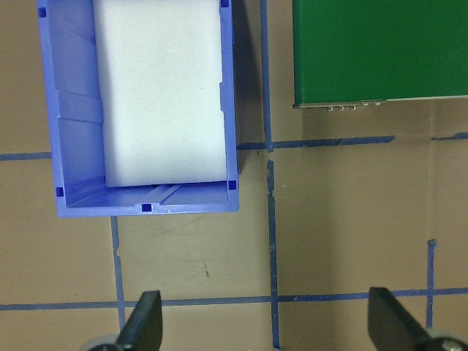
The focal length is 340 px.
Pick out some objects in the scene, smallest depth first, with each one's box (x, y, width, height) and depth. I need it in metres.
1. blue plastic bin: [37, 0, 201, 217], 0.390 m
2. green box: [292, 0, 176, 107], 0.410 m
3. white foam sheet: [94, 0, 133, 186], 0.459 m

